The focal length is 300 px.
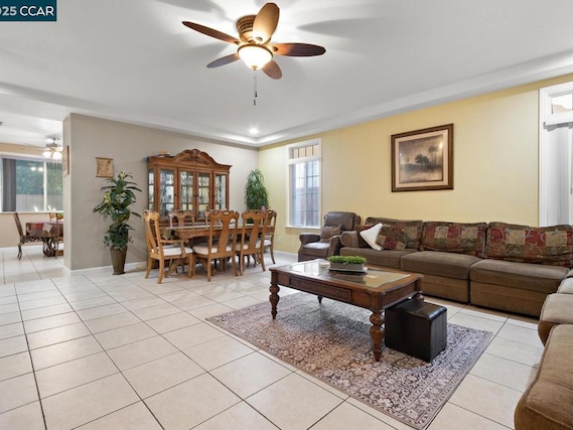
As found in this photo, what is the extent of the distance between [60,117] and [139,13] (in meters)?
3.54

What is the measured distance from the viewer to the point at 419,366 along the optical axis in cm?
204

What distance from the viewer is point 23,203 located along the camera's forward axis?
8083mm

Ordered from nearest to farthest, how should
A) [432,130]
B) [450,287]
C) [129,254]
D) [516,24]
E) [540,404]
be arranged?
[540,404] → [516,24] → [450,287] → [432,130] → [129,254]

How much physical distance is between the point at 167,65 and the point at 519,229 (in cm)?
457

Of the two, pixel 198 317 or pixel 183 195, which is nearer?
pixel 198 317

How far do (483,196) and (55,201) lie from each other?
33.8 feet

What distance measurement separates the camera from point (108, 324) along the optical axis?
9.31 feet

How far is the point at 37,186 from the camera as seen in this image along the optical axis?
8.33 meters

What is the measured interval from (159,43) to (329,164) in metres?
3.64

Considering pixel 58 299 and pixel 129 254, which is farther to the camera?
pixel 129 254

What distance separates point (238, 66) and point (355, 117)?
7.88 feet

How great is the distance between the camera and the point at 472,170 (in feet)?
13.3

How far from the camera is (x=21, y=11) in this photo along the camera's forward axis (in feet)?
8.51

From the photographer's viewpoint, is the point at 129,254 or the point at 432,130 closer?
the point at 432,130

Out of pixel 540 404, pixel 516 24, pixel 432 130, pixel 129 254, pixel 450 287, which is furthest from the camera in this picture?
pixel 129 254

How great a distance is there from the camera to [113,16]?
2572 mm

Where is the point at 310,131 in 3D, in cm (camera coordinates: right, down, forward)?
(49, -168, 594)

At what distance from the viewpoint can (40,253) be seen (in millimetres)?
7224

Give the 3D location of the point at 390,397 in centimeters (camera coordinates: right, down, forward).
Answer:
(61, 106, 171)

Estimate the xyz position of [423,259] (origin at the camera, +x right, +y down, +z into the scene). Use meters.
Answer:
(1.69, 0.55, 3.60)

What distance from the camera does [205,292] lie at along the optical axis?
3.87 metres

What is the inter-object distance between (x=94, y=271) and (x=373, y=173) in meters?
5.05
